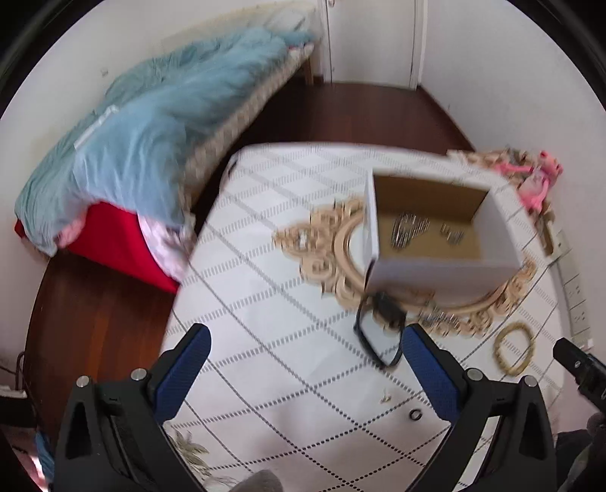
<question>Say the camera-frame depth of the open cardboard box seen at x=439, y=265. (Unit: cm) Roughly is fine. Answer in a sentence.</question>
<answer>In this image, the depth of the open cardboard box seen at x=439, y=265 is roughly 19cm.</answer>
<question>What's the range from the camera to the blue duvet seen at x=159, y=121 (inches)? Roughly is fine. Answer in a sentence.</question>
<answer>From where the picture was taken, the blue duvet seen at x=159, y=121 is about 12in away.</answer>
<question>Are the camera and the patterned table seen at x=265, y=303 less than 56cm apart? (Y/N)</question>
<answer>Y.</answer>
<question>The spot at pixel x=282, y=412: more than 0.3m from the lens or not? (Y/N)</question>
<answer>N.</answer>
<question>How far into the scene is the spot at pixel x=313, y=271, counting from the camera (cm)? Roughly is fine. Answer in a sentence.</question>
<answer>The spot at pixel x=313, y=271 appears at a camera distance of 27cm.</answer>
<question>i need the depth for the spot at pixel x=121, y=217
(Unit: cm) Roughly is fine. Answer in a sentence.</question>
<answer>The spot at pixel x=121, y=217 has a depth from the camera of 37cm.</answer>
